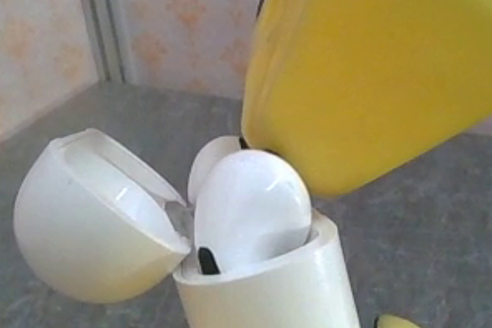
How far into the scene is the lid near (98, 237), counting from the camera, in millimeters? approximately 70 millimeters
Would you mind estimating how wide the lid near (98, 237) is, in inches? approximately 0.8 inches
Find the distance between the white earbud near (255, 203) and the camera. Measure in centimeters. approximately 7.9 centimeters
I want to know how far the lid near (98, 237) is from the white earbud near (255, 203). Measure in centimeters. approximately 1.9 centimeters
